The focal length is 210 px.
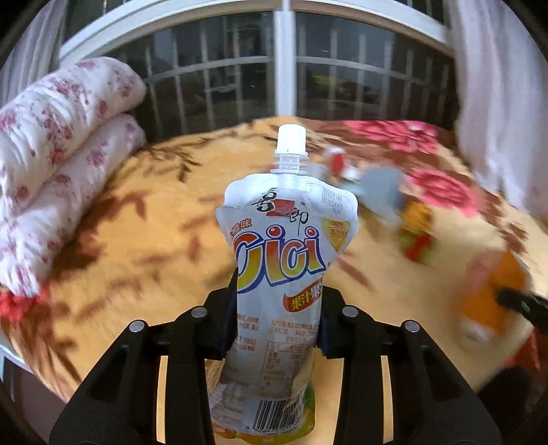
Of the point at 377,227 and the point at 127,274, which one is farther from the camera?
the point at 377,227

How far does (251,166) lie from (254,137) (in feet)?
0.487

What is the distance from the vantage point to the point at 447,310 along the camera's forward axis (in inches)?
5.90

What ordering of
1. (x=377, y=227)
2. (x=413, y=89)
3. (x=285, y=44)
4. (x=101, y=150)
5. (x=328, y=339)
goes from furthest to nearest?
(x=413, y=89)
(x=285, y=44)
(x=101, y=150)
(x=377, y=227)
(x=328, y=339)

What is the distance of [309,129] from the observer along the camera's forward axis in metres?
0.555

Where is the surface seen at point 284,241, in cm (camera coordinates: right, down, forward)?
(0.3, 0.7, 7.6)

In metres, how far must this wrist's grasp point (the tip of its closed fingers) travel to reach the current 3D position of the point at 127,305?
0.159

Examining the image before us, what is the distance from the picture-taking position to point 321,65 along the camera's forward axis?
0.568 meters

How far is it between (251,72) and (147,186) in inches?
20.80

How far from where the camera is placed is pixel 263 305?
2.69 inches

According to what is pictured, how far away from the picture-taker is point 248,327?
66 mm

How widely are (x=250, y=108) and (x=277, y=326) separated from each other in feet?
2.466

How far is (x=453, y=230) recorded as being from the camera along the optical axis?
262mm

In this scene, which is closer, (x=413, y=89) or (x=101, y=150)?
(x=101, y=150)

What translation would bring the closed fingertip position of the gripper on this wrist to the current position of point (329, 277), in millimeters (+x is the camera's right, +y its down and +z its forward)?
(55, 21, 73)

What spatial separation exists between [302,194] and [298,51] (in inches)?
28.32

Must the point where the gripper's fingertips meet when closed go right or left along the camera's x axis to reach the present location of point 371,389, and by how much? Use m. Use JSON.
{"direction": "right", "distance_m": 0.026}

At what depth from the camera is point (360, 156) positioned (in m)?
0.441

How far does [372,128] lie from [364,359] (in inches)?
27.14

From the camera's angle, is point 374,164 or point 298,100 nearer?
point 374,164

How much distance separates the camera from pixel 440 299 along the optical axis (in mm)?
162

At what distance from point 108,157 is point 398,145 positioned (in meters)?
0.740

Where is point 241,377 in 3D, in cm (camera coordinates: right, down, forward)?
(-1.3, 5.6, 6.1)

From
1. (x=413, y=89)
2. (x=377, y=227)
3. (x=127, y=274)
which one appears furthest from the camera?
(x=413, y=89)

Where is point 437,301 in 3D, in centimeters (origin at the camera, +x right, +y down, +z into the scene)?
(16.9, 8.3, 16.0)

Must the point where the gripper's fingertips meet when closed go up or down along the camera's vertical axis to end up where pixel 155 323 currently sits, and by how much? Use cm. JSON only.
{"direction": "down", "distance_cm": 5.6}

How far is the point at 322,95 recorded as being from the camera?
0.645 metres
